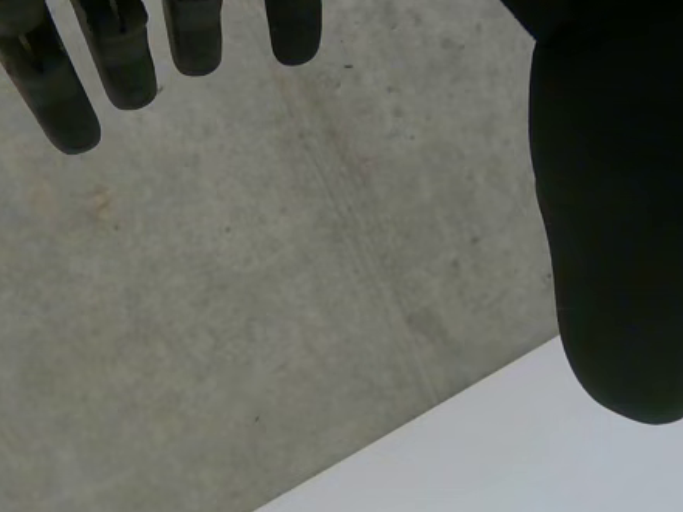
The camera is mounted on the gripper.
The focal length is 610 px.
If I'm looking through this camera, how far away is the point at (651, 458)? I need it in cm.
It's 51.7 cm away.
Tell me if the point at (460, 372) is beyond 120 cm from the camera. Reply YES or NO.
NO
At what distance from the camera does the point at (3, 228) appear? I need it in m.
It's about 0.638 m away.
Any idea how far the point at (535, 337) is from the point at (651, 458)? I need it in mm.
Around 295 mm, point to point.
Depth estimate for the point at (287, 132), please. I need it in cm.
Somewhere near 71.3 cm.
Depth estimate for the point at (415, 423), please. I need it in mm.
Roughly 752 mm from the viewpoint.
